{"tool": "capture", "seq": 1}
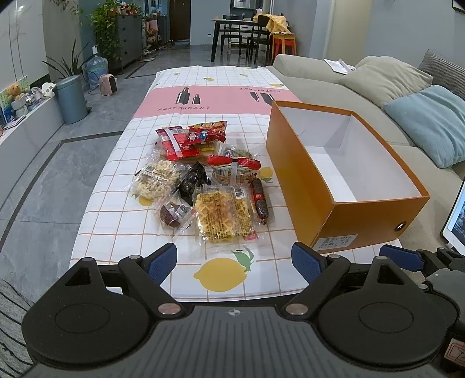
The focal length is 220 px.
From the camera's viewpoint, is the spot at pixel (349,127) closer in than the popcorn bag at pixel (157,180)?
nope
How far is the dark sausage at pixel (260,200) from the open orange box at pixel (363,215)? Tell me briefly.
Roughly 6.5 in in a straight line.
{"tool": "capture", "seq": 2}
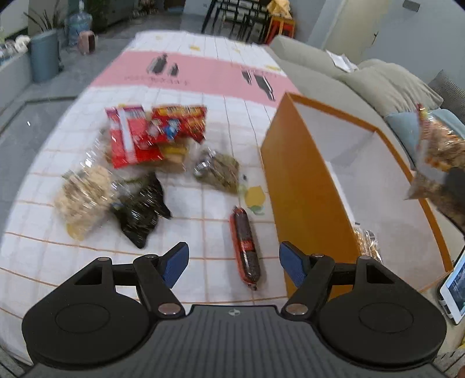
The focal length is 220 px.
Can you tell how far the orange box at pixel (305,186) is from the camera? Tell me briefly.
Somewhere near 8.8 in.
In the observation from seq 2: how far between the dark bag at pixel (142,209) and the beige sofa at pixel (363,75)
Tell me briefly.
Estimated: 46.6 in.
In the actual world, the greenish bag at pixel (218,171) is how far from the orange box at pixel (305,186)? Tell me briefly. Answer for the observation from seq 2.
roughly 4.5 in
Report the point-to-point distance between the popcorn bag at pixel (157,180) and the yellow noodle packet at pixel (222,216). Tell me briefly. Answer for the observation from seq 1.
roughly 5.4 in
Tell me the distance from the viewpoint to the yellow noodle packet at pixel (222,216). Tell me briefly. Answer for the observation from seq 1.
Estimated at 12.6 in.
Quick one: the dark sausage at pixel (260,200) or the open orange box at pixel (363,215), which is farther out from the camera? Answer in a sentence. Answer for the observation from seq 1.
The dark sausage is the farther one.
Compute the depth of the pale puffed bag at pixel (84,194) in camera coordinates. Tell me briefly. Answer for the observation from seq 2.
Somewhere near 8.0 in.
